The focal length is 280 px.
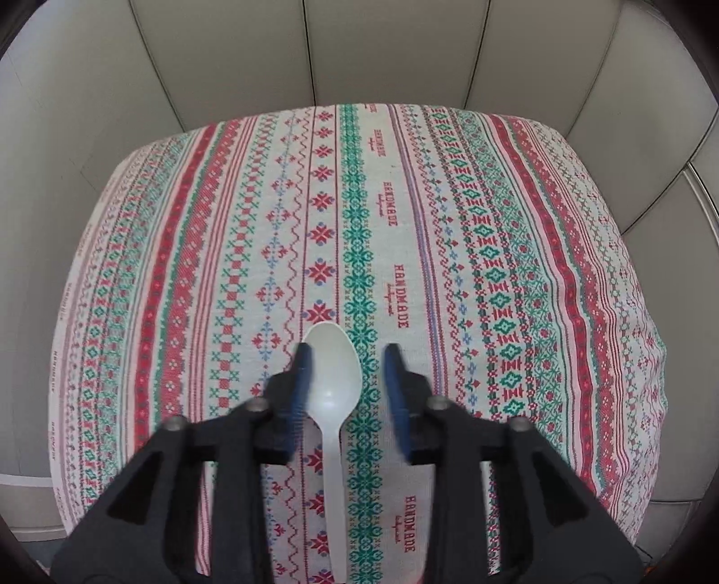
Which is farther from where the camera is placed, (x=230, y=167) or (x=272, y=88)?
(x=272, y=88)

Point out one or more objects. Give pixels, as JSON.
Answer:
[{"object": "counter", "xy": [517, 252]}]

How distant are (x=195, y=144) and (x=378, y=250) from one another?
0.229 m

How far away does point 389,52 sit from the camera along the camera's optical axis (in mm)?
425

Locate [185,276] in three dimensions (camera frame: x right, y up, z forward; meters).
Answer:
(-0.121, 0.006, 0.180)

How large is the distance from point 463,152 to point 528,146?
0.084 meters

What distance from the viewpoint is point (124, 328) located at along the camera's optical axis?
0.548 feet

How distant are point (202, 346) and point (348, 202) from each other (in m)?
0.142

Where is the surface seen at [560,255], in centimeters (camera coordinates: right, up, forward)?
(16.5, 2.3, 16.9)

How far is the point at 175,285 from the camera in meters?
0.178

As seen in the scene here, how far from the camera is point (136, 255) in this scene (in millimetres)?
193

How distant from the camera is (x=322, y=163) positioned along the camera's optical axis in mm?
208

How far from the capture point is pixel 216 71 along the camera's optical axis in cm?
41.8

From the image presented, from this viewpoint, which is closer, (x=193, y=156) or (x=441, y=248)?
(x=441, y=248)

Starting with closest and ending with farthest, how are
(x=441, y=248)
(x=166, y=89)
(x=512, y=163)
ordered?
(x=441, y=248) < (x=512, y=163) < (x=166, y=89)

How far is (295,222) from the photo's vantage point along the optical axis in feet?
0.624

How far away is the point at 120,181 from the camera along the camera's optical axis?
0.229 m

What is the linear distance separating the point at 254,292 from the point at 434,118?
9.03 inches
